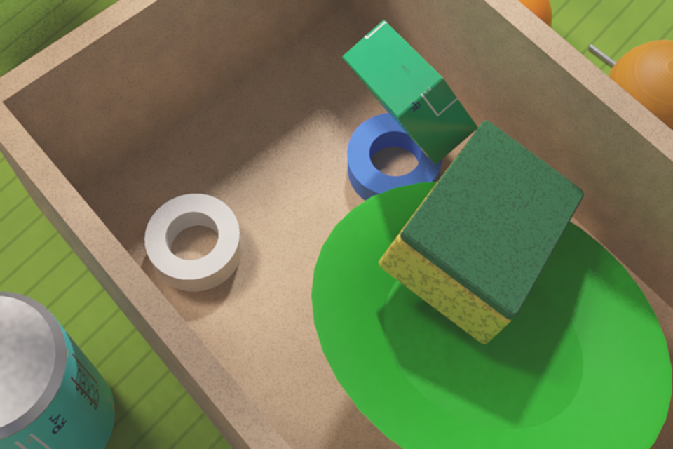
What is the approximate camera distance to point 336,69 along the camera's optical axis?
0.648 metres

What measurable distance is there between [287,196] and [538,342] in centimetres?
18.7

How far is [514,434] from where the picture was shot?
46.1cm

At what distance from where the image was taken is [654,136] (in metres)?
0.486

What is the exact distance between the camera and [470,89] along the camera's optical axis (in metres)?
0.601

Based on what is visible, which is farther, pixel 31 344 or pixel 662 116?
pixel 662 116

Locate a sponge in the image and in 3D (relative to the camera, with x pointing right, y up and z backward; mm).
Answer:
(484, 233), at (73, -4, -478)

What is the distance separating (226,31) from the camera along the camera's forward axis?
0.595 metres

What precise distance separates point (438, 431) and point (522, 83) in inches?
8.26

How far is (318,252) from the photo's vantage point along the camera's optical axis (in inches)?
23.24

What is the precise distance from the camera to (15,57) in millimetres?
661

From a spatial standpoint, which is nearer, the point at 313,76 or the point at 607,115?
the point at 607,115

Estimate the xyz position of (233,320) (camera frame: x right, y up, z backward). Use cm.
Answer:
(-6.1, -5.7, -57.2)

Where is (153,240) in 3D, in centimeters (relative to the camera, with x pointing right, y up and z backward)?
(-10.8, -1.0, -57.5)

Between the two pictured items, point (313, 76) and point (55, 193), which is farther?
point (313, 76)

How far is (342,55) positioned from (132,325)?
228mm

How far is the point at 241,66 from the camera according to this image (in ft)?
2.086

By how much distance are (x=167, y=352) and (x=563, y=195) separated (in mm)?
221
